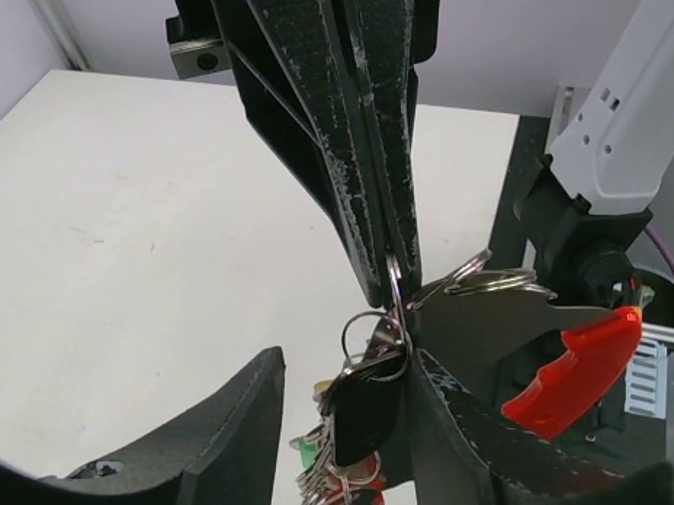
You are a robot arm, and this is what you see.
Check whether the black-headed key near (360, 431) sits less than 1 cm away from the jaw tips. no
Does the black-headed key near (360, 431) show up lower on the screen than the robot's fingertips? yes
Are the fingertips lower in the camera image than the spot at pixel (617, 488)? no
